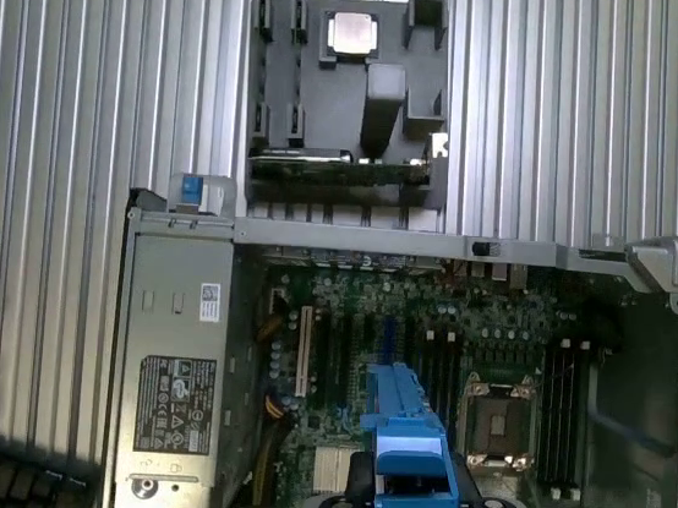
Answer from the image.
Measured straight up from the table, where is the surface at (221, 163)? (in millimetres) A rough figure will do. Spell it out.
Zero millimetres.

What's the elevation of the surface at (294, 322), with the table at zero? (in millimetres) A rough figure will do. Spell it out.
Twenty-six millimetres.

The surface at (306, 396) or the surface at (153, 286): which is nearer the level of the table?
The surface at (306, 396).

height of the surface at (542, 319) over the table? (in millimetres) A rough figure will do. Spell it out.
Nineteen millimetres.

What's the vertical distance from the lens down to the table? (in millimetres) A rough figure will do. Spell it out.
Four hundred ninety-six millimetres.

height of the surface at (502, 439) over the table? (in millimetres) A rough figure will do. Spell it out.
Nineteen millimetres.

